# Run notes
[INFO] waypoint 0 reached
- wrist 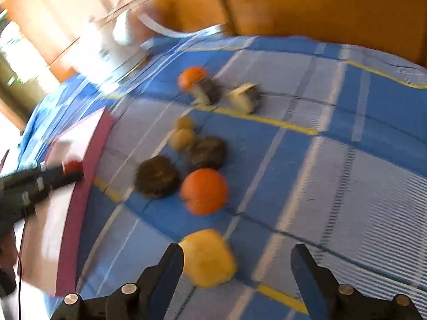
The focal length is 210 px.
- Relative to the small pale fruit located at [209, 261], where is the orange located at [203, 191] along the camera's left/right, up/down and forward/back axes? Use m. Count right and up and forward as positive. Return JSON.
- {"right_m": -0.007, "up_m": 0.052, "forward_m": 0.020}
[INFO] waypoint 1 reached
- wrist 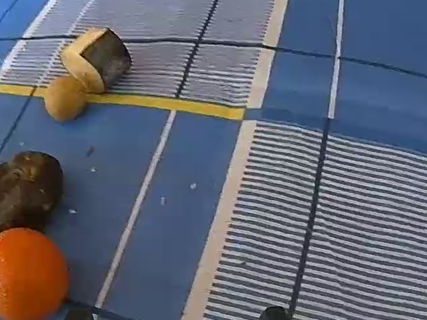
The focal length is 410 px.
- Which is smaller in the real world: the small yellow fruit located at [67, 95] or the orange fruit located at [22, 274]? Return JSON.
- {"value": "small yellow fruit"}
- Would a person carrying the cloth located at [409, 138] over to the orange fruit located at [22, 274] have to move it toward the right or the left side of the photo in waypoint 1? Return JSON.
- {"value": "left"}
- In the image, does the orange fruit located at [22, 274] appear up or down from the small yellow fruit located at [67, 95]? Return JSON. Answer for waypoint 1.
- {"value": "down"}
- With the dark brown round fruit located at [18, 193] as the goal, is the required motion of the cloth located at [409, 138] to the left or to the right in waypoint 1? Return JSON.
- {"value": "left"}
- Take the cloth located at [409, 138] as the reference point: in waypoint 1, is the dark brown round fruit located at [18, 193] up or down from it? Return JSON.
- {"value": "down"}
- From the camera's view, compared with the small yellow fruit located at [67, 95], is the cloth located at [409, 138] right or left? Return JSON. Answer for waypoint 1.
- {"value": "right"}
